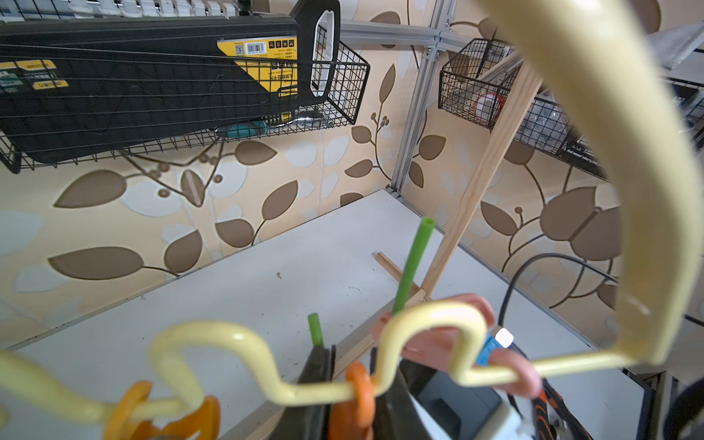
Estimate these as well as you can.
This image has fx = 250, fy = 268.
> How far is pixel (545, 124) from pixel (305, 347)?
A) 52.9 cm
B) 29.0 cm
A) 52.9 cm
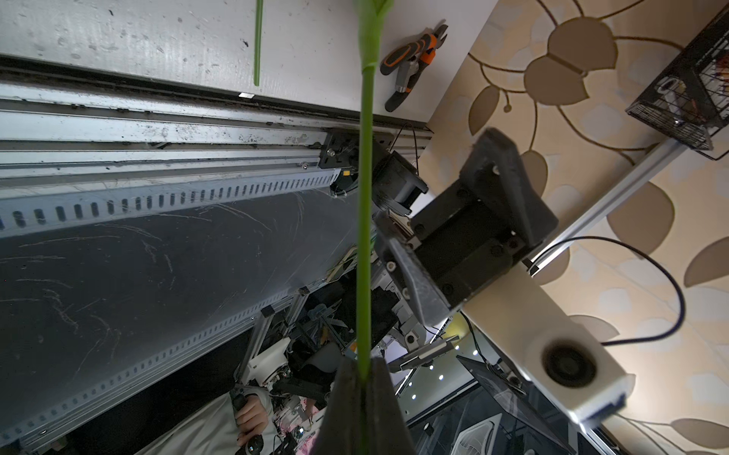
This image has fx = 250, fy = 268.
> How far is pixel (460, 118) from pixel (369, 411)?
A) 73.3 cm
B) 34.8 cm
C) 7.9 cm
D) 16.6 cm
A) 73.3 cm
